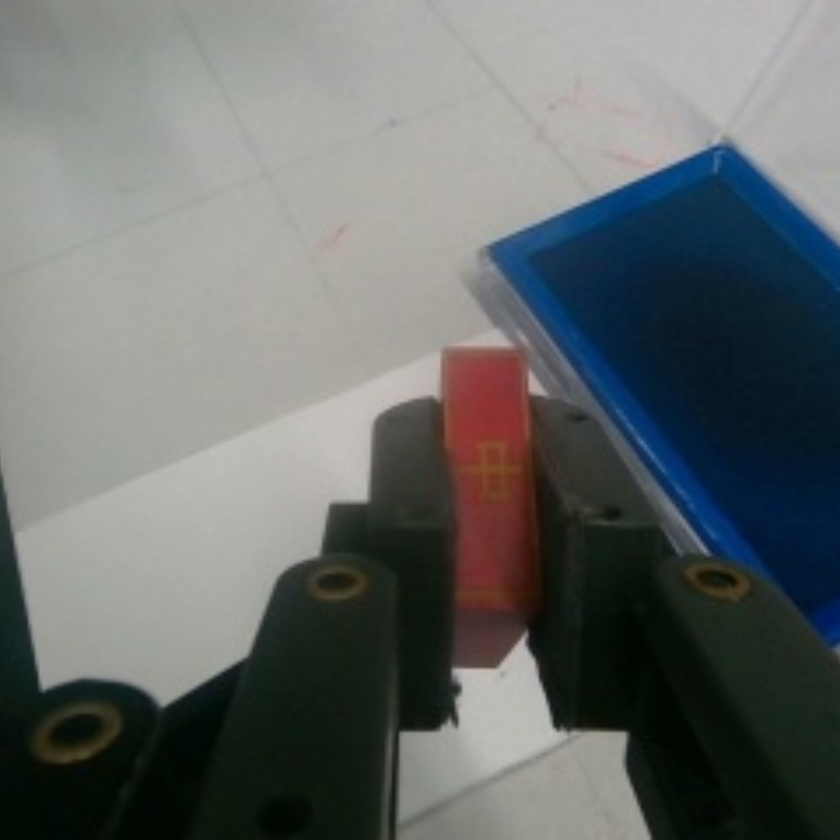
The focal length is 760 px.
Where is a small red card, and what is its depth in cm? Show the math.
Position in the image: (488, 502)
Endpoints: (482, 349), (501, 660)
Span in the image = sqrt((501 - 482)^2 + (660 - 349)^2) = 312 px
Actual span: about 4.0 cm
Depth = focal length * actual span / span in the image = 760 * 4.0 / 312 = 9.7 cm
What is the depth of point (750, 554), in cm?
16.7
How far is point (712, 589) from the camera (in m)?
0.070
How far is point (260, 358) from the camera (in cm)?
22.7
